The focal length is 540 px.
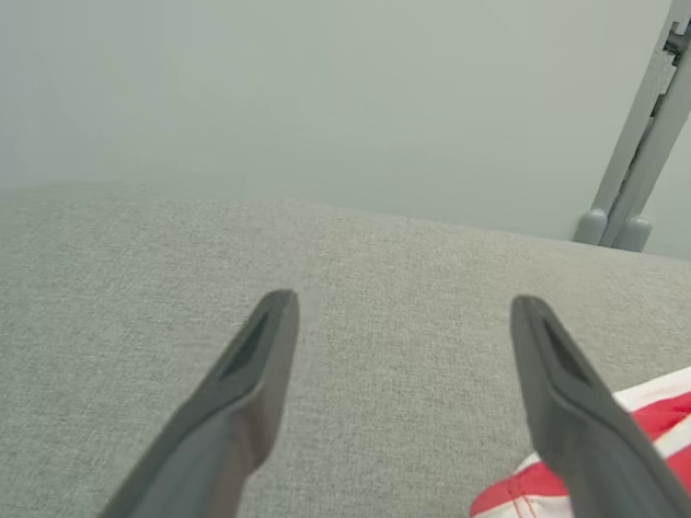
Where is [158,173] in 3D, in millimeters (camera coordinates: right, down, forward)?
(-272, -125, 813)

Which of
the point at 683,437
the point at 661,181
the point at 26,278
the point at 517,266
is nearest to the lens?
the point at 683,437

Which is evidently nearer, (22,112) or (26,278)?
(26,278)

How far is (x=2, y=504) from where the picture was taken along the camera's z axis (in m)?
0.200

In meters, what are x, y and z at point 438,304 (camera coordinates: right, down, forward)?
(0.056, 0.027, 0.316)

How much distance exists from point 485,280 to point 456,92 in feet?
1.433

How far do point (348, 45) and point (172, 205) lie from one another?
0.395 meters

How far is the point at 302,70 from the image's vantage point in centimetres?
71.7

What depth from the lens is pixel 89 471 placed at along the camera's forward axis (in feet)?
0.698

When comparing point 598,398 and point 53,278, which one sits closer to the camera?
point 598,398

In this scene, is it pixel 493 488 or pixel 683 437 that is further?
pixel 683 437

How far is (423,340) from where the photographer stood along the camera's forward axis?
28.7 cm

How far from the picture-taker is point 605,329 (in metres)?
0.311

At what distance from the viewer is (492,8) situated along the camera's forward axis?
2.130 feet

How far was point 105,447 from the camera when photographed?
22.2 centimetres

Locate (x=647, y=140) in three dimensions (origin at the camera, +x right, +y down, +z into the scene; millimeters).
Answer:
(418, -165, 711)

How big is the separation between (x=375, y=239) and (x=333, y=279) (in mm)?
68

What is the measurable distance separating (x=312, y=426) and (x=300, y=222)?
0.188 meters

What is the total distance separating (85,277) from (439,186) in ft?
1.839

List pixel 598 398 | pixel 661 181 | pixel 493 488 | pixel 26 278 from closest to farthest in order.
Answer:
pixel 598 398, pixel 493 488, pixel 26 278, pixel 661 181

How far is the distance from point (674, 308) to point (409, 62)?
0.477m

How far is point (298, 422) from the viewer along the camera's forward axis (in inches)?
9.32

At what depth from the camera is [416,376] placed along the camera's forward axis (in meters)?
0.265
